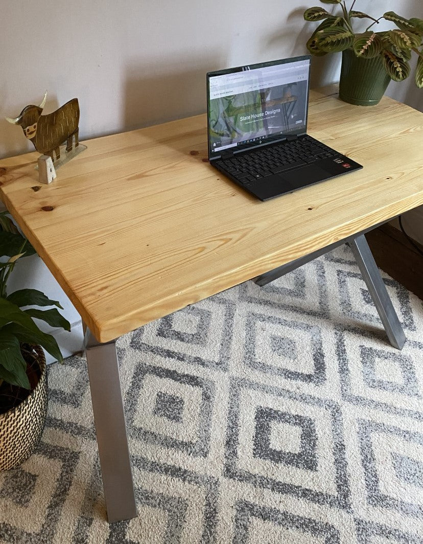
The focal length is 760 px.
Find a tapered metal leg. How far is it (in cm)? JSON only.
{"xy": [110, 428], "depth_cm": 174.9}
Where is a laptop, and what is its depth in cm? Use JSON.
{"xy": [267, 129], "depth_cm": 194.8}
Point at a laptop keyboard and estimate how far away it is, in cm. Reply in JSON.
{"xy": [276, 159], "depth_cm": 189.4}
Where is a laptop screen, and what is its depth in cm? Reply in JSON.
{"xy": [257, 103], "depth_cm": 190.9}
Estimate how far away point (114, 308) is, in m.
1.492
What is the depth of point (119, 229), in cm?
166.2
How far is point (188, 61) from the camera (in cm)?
203.7
